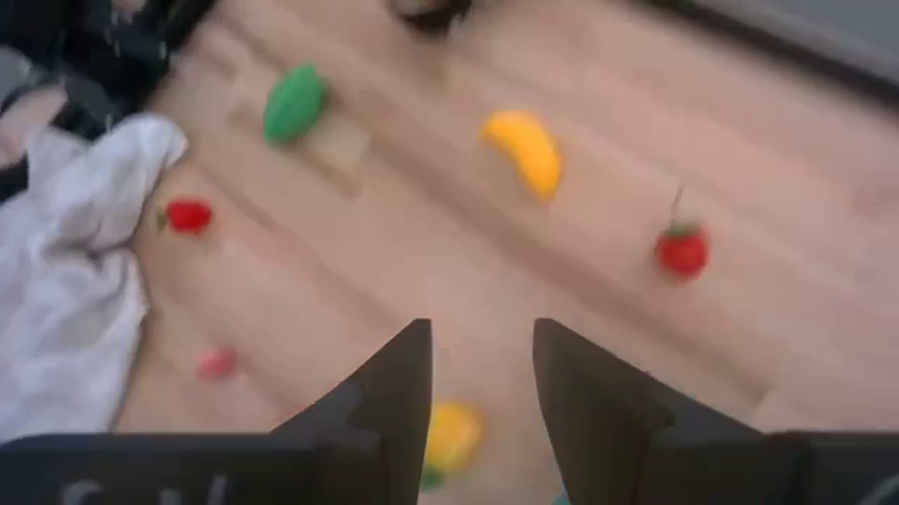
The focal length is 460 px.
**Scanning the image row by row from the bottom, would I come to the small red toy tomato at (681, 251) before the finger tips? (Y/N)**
N

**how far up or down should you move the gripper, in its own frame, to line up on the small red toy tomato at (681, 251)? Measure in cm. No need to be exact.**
7cm down

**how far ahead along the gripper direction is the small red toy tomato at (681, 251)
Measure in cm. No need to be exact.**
Approx. 24cm

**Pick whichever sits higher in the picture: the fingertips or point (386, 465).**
The fingertips

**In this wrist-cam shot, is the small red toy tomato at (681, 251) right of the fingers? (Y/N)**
Y

